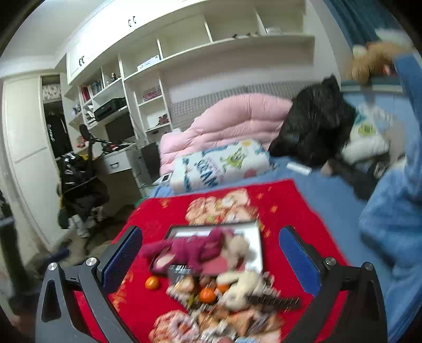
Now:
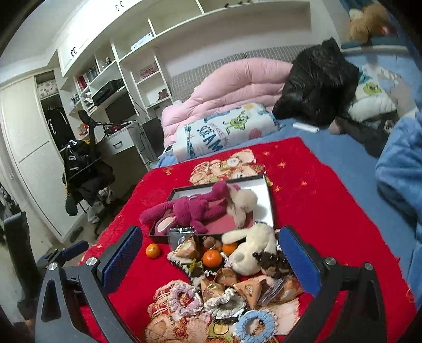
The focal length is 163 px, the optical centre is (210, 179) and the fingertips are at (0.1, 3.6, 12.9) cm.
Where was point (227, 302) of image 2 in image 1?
[221, 332]
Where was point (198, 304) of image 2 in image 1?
[196, 332]
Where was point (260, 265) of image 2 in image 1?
[249, 303]
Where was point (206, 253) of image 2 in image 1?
[202, 290]
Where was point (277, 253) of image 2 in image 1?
[263, 296]
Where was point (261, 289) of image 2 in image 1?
[249, 322]
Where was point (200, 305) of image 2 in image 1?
[197, 334]
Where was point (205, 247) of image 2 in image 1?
[202, 285]
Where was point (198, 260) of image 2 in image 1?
[196, 295]
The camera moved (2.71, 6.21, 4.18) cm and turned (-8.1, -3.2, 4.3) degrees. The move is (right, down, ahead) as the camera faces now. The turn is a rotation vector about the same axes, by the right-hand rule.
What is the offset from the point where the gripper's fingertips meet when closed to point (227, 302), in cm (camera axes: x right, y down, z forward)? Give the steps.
Match in image 1: (221, 332)
Lens distortion: too large to triangulate
Estimated depth ≈ 20.8 cm
Right of the camera ≈ 2.7 cm
Down from the camera ≈ 20.0 cm
From the fingertips = (right, down, depth) - fingertips = (2.7, 20.0, 20.8) - (0.1, 3.6, 12.9) = (2.6, 16.4, 7.9) cm
Between the fingers? no
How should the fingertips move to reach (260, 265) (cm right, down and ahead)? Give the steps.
Match in image 1: (249, 303)
Lens distortion: too large to triangulate
Estimated depth ≈ 23.2 cm
Right of the camera ≈ 8.2 cm
Down from the camera ≈ 14.2 cm
From the fingertips = (right, down, depth) - fingertips = (8.2, 14.2, 23.2) - (0.1, 3.6, 12.9) = (8.1, 10.6, 10.3) cm
Between the fingers? no
